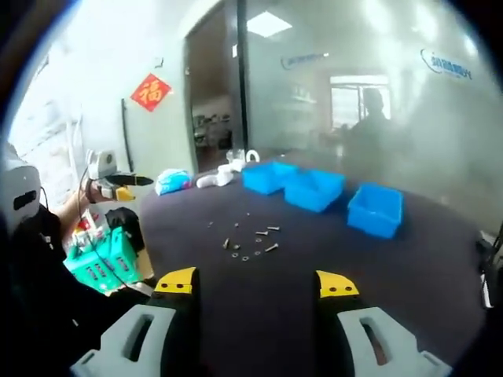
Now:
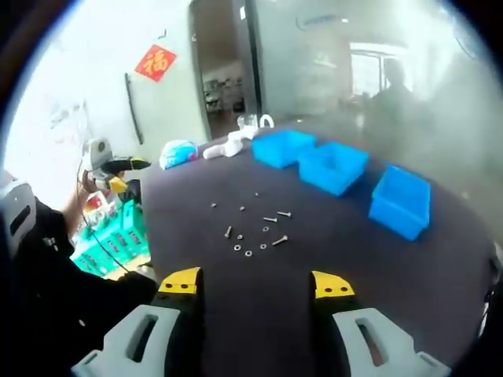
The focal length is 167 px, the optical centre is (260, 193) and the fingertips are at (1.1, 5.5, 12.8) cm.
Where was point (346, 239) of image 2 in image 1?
[329, 243]
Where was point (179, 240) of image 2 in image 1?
[180, 252]
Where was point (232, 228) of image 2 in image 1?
[229, 240]
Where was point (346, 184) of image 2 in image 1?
[326, 203]
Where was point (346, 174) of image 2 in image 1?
[326, 194]
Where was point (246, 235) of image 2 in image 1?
[242, 245]
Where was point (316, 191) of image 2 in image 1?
[300, 210]
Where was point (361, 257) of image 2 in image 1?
[345, 254]
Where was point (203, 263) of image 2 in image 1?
[201, 267]
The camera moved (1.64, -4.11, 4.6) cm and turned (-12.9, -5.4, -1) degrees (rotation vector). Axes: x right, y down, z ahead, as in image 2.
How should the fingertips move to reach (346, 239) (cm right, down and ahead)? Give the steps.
In image 1: (329, 243)
Lens distortion: large, but it has little effect on this depth
Without the rotation = (329, 243) rotated by (12.9, 5.4, 1) degrees = (344, 207)
Disparity in y = 207 - 239 = -32 px
Pixels from centre = 207 - 193 = 14 px
Depth = (focal length * move down - pixels from centre * move ahead) / disparity = (167 * (-4.11) - 14 * 4.6) / (-32) = (-686.37 - 64.4) / (-32) = -750.77 / (-32) = 23.5 cm
Right of the camera: about 13.8 cm
Down from the camera: about 7.2 cm
Offset = (right, down, depth) - fingertips = (13.8, 7.2, 23.5) - (1.1, 5.5, 12.8) = (12.7, 1.7, 10.7) cm
Is that point where the fingertips would close? no
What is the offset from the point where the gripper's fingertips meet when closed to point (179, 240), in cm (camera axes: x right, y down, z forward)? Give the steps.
In image 1: (180, 252)
Lens distortion: large, but it has little effect on this depth
Without the rotation = (180, 252) rotated by (12.9, 5.4, 1) degrees = (201, 210)
Disparity in y = 210 - 240 = -30 px
Pixels from centre = 210 - 193 = 17 px
Depth = (focal length * move down - pixels from centre * move ahead) / disparity = (167 * (-4.11) - 17 * 4.6) / (-30) = (-686.37 - 78.2) / (-30) = -764.57 / (-30) = 25.5 cm
Right of the camera: about -13.8 cm
Down from the camera: about 8.1 cm
Offset = (right, down, depth) - fingertips = (-13.8, 8.1, 25.5) - (1.1, 5.5, 12.8) = (-14.9, 2.6, 12.7) cm
Is that point where the fingertips would close? no
